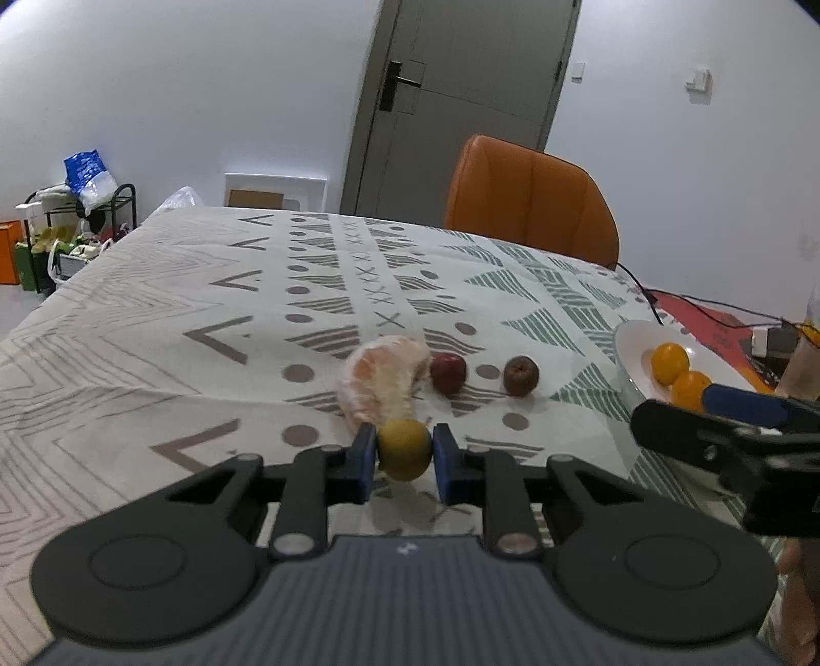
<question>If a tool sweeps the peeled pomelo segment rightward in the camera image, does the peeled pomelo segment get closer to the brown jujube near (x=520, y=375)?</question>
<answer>Yes.</answer>
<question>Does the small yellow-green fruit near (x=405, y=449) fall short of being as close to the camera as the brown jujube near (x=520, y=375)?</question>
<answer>No.</answer>
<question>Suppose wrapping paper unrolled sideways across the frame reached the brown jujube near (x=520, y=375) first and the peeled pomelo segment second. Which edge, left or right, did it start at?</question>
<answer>Right.</answer>
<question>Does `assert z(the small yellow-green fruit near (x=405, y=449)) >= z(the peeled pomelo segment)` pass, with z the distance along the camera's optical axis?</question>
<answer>No.</answer>
